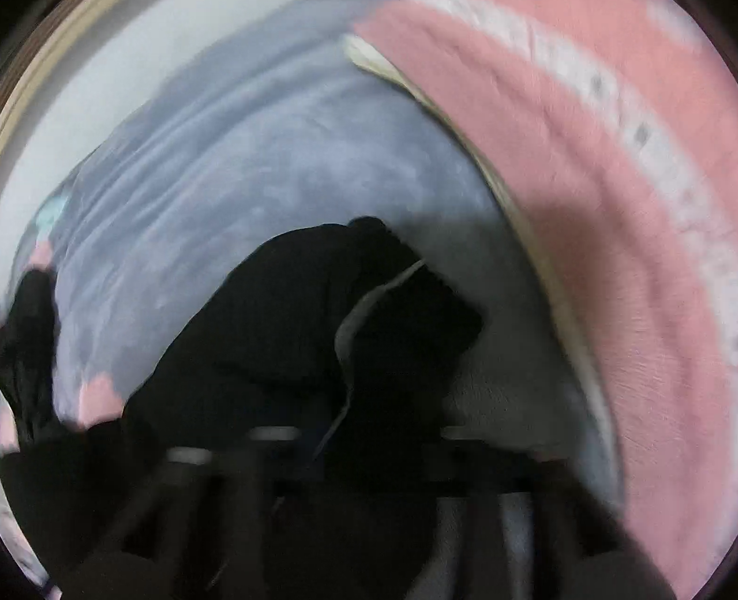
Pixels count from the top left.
The distance of the surface at (302, 191) from the sleeve at (322, 331) is about 0.105m.
The distance of the surface at (377, 86) from the surface at (378, 275) is about 0.178m.
The distance of the surface at (523, 270) from the surface at (304, 199) is about 0.137m.
The distance of the surface at (204, 89) from the surface at (588, 327) is about 0.427m.
Depth-wise, of the surface at (588, 327) and the surface at (302, 191), the nearer is the surface at (588, 327).
The image puts the sleeve at (322, 331) at a depth of 0.122m.
